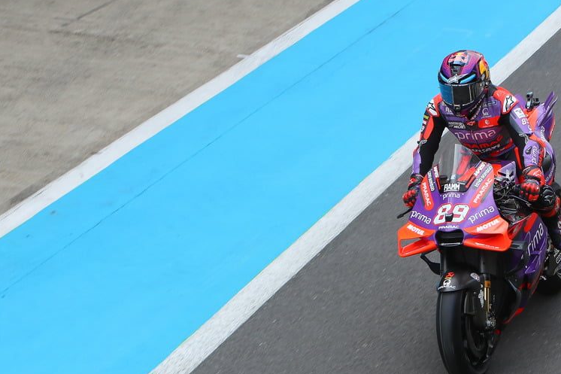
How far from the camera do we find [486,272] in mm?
13126

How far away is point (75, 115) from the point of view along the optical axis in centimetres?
2239

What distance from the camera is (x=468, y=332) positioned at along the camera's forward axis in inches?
511

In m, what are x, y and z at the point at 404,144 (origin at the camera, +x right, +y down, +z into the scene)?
(1.19, -0.41, 20.34)

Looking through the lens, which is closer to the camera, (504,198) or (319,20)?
(504,198)

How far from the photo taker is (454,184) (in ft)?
43.4

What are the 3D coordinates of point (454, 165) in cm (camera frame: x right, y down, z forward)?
(111, -14, 1352)

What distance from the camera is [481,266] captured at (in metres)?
13.1

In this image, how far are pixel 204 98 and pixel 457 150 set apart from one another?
368 inches

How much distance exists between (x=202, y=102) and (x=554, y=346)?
9.17m

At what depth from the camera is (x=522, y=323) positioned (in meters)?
14.7

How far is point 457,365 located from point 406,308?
2.45 meters

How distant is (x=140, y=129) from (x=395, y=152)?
2.99 m

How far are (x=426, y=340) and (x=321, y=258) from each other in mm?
2419

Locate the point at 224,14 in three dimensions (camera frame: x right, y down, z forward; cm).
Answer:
(-72, -220, 2701)

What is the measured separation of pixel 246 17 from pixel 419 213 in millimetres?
13875

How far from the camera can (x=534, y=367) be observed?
45.0ft

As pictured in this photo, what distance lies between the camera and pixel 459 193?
13111 mm

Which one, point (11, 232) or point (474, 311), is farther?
point (11, 232)

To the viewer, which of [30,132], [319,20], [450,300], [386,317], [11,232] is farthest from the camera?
[319,20]

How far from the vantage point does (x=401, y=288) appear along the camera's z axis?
1575 centimetres

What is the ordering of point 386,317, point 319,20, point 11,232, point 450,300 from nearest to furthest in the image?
point 450,300, point 386,317, point 11,232, point 319,20

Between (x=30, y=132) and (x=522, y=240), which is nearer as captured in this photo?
(x=522, y=240)
